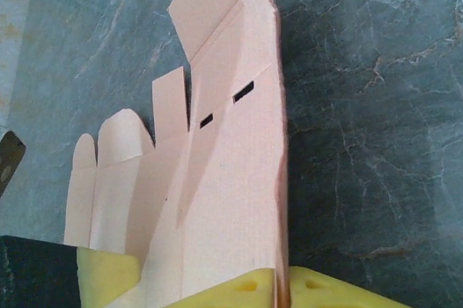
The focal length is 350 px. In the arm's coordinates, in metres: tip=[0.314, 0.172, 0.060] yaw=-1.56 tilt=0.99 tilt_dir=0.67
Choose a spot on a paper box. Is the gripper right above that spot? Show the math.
Paper box: pixel (231, 165)
Spot straight below the gripper: (362, 272)
Gap right in the picture ≈ -0.063 m
Gap up in the picture ≈ 0.049 m
Picture right, in the arm's axes = (cos(yaw), sin(yaw)) = (cos(-1.56), sin(-1.56)) = (0.011, -1.000)
Picture up, in the arm's axes = (-sin(yaw), cos(yaw)) = (1.000, 0.011)
Move = gap right × picture right + gap up × picture up = -0.063 × (0.011, -1.000) + 0.049 × (1.000, 0.011) = (0.048, 0.064) m
New position = tip + move = (0.314, 0.172) + (0.048, 0.064) = (0.362, 0.236) m
Distance to move = √(0.048² + 0.064²) = 0.080 m
Lined up (within 0.02 m)? 0.080 ≥ 0.02, so no
